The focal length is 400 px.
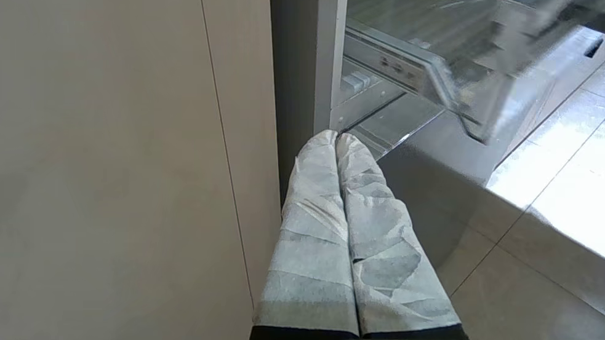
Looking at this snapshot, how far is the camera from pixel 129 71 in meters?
0.261

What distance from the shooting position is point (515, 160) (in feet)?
4.948

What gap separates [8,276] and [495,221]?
1341mm

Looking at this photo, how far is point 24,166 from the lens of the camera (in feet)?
0.797

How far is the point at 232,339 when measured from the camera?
24.49 inches

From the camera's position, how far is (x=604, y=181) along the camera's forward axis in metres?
1.448

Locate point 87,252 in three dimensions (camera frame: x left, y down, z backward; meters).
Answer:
(0.172, 0.066, -0.316)

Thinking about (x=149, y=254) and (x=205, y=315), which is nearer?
(x=149, y=254)

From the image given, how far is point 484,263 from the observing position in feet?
3.983

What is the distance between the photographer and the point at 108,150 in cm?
28.2

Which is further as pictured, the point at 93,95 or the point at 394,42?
the point at 394,42

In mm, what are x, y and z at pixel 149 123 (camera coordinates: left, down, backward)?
(115, -35, -296)

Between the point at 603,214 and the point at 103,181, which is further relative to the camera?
the point at 603,214

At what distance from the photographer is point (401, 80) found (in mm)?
420

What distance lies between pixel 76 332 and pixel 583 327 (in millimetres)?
1239

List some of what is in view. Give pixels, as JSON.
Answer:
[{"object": "drawer", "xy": [460, 22]}]

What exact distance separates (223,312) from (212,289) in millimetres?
74

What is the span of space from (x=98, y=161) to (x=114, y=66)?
71 mm
